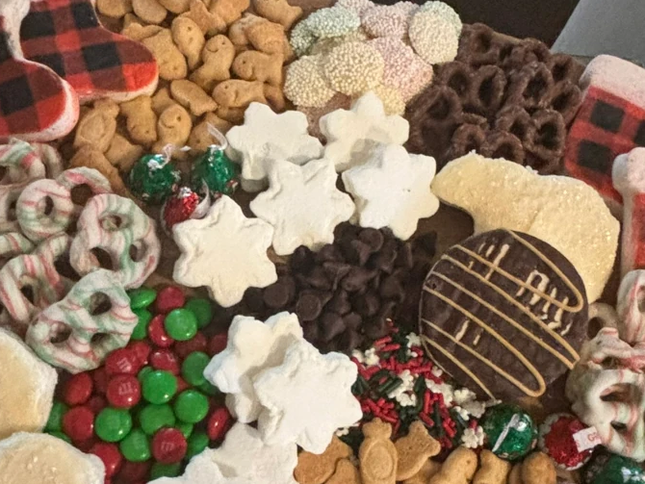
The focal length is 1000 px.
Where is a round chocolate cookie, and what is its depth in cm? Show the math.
Pixel: (503, 315)
Endpoints: (438, 261), (570, 368)
Size in pixels = sqrt((570 - 438)^2 + (368 - 261)^2) = 170 px
Actual size: about 6.4 cm
Distance from the camera = focal length * actual size / size in pixels = 1000 * 6.4 / 170 = 37.6 cm
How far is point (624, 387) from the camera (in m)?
0.379
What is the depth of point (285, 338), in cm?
36.6
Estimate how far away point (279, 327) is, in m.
0.366
